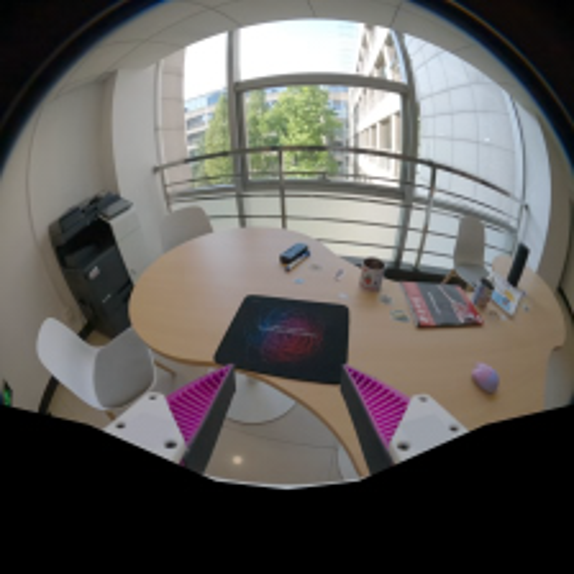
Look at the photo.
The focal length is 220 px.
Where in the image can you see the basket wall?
The camera can't see the basket wall from here.

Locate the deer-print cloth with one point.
This image doesn't seem to have a deer-print cloth in it.

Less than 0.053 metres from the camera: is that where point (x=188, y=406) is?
No.

